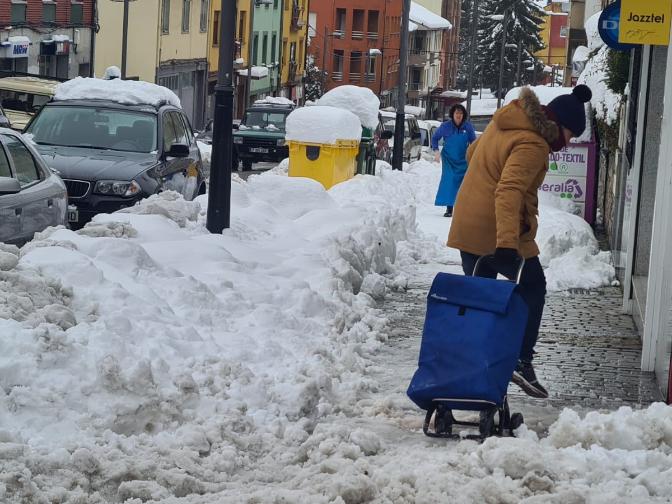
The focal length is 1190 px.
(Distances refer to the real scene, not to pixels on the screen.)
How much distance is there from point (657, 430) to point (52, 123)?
9834mm

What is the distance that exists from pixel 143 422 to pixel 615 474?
6.83 feet

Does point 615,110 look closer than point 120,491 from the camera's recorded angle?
No

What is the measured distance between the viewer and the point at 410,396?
19.1 ft

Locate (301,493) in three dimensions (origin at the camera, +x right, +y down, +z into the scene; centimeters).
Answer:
(-14, 96, 469)

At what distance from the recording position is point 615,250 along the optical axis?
480 inches

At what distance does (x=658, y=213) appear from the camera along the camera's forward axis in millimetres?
7332

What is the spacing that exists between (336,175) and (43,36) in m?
23.9

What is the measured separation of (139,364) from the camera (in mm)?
5465

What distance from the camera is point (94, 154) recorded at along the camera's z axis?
13088 mm

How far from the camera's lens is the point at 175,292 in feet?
23.8

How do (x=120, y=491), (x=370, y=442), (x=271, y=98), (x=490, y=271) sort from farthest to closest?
(x=271, y=98) > (x=490, y=271) > (x=370, y=442) > (x=120, y=491)

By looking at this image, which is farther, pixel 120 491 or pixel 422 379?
pixel 422 379

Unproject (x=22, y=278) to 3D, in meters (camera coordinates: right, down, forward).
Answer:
(-1.61, 0.14, 6.12)

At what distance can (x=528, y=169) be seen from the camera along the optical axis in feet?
20.3

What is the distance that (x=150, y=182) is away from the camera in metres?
12.6

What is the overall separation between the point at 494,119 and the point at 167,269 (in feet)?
8.19

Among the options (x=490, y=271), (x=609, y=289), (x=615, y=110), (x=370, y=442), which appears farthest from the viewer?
(x=615, y=110)

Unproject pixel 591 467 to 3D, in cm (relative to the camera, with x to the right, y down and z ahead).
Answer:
(110, 93, 508)

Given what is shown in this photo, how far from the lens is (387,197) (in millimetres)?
17441

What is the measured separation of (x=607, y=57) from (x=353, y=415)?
12.0 metres

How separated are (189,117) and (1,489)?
54.5 m

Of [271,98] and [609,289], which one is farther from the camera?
[271,98]
